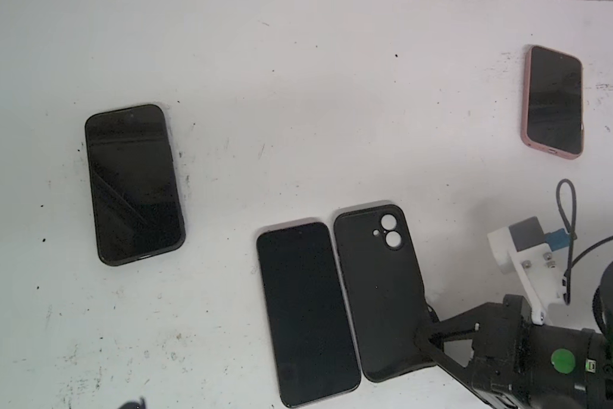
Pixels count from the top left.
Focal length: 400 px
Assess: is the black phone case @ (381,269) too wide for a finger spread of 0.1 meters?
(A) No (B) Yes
A
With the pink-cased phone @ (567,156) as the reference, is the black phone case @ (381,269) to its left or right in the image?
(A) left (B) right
A
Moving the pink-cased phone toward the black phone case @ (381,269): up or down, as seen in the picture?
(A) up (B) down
B
